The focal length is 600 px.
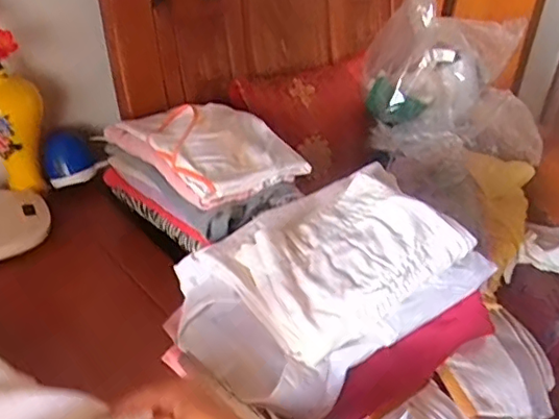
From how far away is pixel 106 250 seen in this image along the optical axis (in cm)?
87.2

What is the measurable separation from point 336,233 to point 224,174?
17.6 centimetres

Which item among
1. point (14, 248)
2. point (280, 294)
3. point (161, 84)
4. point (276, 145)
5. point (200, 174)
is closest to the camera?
point (280, 294)

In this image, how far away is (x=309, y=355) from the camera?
55.7 cm

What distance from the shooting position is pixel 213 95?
3.365ft

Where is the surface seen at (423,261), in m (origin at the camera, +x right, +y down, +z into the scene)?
(0.148, 0.053, 0.614)

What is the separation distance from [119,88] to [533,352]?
2.556ft

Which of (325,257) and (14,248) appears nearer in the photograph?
(325,257)

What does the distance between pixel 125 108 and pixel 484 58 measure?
0.68 metres

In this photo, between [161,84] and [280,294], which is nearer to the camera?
[280,294]

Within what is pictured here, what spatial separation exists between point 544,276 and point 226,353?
716 millimetres

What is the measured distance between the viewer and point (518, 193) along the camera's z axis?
107.0 centimetres

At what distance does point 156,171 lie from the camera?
31.42 inches

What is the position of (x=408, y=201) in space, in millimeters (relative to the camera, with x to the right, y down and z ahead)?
(141, -9, 656)

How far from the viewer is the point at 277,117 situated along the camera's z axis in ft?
3.44

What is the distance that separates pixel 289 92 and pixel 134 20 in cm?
28.6

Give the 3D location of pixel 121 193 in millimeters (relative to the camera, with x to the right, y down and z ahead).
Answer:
(-236, -24, 891)

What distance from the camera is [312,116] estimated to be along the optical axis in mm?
1078

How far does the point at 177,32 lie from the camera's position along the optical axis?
0.97 metres

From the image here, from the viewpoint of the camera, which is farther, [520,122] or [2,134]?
[520,122]

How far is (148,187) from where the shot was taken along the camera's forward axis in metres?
0.82

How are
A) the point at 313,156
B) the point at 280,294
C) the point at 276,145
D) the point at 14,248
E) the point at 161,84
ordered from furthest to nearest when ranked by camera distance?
the point at 313,156 → the point at 161,84 → the point at 14,248 → the point at 276,145 → the point at 280,294

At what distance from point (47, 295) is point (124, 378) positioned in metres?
0.21
